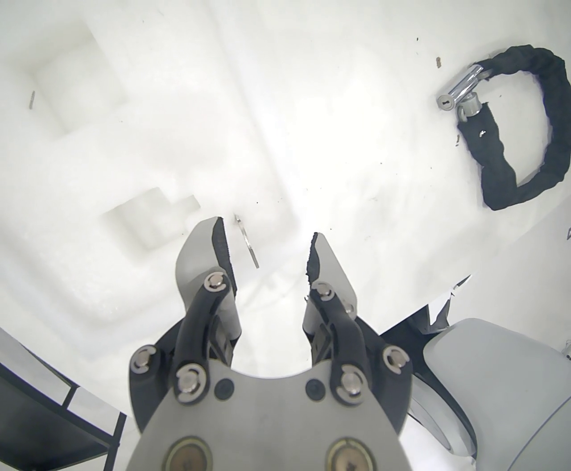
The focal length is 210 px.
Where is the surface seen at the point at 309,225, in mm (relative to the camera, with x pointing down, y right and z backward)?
(-14, 36, -213)

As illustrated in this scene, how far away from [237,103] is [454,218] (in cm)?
28.4

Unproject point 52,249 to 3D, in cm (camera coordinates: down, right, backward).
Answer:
(0.7, -15.7, -14.3)

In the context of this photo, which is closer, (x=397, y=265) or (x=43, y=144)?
(x=43, y=144)

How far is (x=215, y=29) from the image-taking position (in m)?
0.120

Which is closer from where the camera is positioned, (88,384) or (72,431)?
(88,384)

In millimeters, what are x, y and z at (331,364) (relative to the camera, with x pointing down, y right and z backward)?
(38, 18, -65)

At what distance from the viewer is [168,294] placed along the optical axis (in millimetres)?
178

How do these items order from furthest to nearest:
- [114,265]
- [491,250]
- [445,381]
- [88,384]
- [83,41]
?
[445,381], [491,250], [88,384], [114,265], [83,41]

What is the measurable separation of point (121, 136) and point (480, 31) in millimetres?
343

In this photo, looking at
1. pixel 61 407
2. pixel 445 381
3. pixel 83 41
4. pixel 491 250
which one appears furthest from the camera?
pixel 61 407

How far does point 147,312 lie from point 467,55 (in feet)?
1.278

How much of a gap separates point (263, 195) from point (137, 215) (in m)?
0.093

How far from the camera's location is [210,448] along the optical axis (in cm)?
4.6

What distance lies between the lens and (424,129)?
0.678ft

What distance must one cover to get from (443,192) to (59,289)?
1.248 ft

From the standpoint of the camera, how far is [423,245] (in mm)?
259

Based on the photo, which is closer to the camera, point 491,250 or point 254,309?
point 254,309

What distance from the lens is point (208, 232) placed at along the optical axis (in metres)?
0.114

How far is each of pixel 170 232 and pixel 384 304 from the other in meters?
0.270

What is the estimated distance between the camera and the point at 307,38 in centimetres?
15.9

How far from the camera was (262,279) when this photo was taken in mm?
220

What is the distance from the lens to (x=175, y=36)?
4.54 inches
